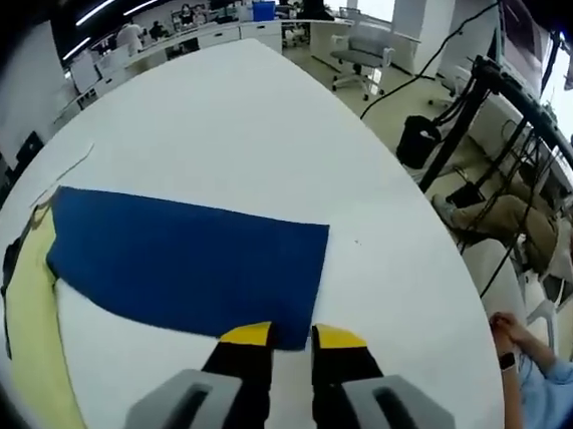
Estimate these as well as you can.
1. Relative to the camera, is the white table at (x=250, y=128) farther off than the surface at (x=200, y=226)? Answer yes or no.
Yes.
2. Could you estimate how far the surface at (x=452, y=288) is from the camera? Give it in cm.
Around 12.4 centimetres.
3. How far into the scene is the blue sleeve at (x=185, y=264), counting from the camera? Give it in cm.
Around 14.5 centimetres.
